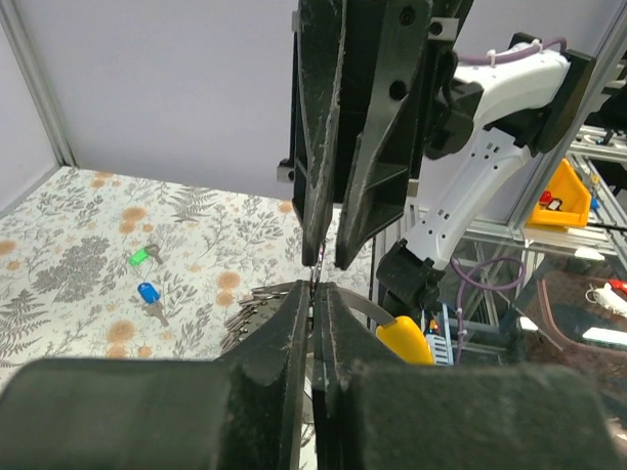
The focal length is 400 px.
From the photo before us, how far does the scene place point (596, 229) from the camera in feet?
2.888

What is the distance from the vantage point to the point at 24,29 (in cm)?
75.4

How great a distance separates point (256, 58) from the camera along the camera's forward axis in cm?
73.1

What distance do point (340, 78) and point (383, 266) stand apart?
0.418 meters

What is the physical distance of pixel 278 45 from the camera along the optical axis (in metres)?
0.709

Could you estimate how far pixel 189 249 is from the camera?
0.736 m

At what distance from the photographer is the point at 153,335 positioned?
0.598 metres

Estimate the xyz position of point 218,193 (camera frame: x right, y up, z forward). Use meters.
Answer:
(-0.205, 0.091, 0.869)

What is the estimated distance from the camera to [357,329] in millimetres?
95

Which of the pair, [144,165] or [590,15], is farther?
[144,165]

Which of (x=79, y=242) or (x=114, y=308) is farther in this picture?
(x=79, y=242)

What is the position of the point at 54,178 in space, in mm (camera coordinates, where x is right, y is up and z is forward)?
(-558, 122, 861)

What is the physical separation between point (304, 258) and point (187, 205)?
0.723m

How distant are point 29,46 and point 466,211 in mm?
856

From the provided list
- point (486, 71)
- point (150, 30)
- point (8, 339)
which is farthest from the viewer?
point (150, 30)

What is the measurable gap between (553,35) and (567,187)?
1.279 ft

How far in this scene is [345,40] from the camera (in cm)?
18.5

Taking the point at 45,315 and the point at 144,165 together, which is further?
the point at 144,165

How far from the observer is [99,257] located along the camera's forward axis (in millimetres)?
704

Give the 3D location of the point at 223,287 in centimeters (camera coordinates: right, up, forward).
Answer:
(-15.1, -8.8, 67.5)

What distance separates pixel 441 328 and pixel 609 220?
58.0 centimetres

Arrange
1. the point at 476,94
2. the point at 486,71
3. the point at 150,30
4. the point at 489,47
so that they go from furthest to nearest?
the point at 150,30, the point at 489,47, the point at 486,71, the point at 476,94

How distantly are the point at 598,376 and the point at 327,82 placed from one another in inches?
26.55
